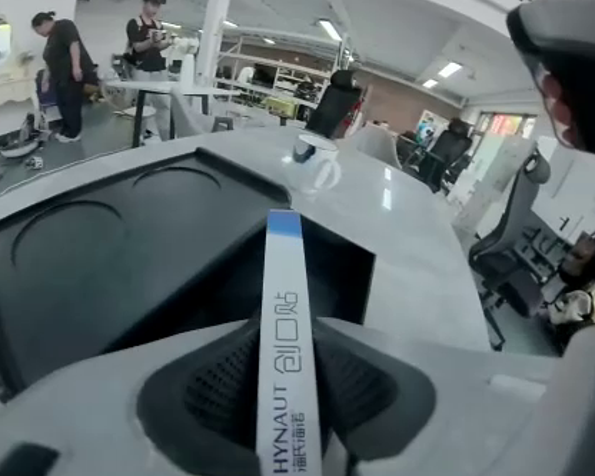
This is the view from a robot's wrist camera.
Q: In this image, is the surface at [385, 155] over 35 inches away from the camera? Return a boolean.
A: True
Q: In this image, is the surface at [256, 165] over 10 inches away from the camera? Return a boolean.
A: True
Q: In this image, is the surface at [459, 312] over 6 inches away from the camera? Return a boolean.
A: True
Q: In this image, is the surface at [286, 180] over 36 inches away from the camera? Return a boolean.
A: False
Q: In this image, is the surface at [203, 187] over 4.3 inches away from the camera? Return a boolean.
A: True
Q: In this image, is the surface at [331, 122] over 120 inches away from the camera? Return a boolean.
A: False
